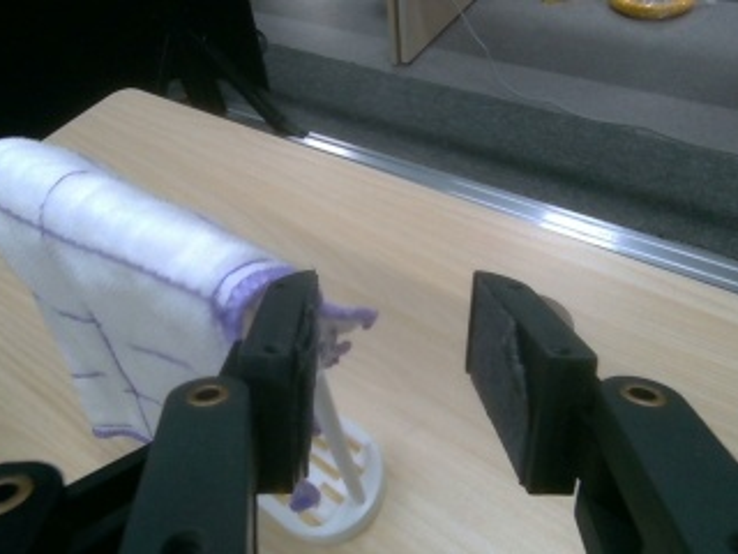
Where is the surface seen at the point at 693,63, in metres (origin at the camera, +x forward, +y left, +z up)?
(1.535, -0.970, 0.640)

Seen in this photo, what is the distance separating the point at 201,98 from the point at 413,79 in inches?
26.67

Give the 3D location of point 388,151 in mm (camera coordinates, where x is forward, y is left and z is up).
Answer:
(1432, -54, 358)

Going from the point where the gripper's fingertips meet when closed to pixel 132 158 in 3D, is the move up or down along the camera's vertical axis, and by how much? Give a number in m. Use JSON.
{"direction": "up", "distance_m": 0.128}

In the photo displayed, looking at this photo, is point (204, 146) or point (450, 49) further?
point (450, 49)

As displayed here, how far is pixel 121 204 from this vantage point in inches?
5.88

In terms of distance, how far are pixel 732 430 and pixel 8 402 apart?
459 mm

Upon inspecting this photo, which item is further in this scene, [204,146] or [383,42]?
[383,42]

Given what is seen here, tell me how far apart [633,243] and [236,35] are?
44.68 inches

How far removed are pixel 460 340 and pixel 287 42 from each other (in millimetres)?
1829

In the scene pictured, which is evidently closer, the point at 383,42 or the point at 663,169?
the point at 663,169

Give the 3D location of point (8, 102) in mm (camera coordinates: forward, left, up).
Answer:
(991, 742, 358)

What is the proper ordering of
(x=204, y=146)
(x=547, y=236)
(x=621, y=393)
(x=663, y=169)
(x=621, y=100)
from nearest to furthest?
(x=621, y=393)
(x=547, y=236)
(x=204, y=146)
(x=663, y=169)
(x=621, y=100)

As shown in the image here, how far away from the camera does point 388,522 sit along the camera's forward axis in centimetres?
27.2

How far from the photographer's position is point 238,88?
1.413 metres

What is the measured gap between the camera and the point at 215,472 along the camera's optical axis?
0.175 feet

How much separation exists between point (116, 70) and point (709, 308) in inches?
53.31

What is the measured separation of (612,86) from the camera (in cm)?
150.7

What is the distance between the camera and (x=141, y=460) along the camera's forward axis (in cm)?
6.4

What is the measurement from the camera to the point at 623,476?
2.33 inches

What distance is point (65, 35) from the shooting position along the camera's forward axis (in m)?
1.067

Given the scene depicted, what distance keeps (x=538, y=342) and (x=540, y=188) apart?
1.298 metres

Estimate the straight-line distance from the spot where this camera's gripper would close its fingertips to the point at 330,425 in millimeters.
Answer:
84

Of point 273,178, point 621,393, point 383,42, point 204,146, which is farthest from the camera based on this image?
point 383,42

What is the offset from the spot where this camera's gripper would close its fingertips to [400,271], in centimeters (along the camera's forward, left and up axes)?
(26.5, -1.9, 1.1)

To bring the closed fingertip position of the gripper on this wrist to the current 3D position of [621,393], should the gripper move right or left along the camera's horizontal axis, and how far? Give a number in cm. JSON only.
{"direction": "right", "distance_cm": 3.0}

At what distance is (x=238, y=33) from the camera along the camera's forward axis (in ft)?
4.404
